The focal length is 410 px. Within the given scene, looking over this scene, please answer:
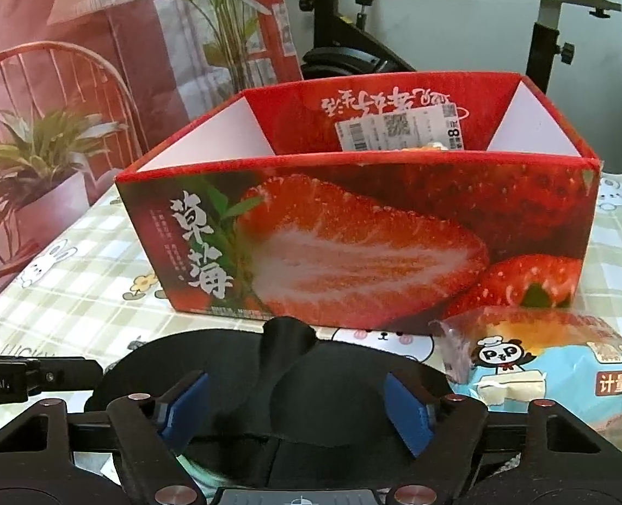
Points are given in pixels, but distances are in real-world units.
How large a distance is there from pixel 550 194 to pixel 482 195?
3.6 cm

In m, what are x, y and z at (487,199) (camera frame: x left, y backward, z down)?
(-0.089, -0.191, -0.028)

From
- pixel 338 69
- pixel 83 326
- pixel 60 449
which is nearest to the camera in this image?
pixel 60 449

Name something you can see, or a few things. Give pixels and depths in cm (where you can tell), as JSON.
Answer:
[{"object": "box", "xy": [359, 226], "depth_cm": 22.4}, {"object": "exercise bike", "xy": [326, 19], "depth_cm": 98.9}, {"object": "mask", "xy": [315, 391]}, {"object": "wrapped bread packet", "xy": [550, 363], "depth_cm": 14.9}]

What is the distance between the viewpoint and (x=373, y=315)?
263 millimetres

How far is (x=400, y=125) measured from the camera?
0.397 metres

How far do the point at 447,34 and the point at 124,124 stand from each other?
3.167 feet

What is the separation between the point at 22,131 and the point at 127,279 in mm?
356

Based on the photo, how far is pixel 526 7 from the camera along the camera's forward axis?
0.894m

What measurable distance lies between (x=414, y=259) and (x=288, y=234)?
0.076 meters

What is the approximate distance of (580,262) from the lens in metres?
0.193

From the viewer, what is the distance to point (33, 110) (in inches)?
19.80

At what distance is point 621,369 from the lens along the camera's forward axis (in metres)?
0.137

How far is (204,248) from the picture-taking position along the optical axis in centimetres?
27.3

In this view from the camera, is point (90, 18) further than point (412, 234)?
Yes

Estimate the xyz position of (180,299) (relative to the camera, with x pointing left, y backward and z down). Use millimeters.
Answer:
(106, -318, 37)

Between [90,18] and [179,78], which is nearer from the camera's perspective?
[90,18]

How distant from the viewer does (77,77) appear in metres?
0.553
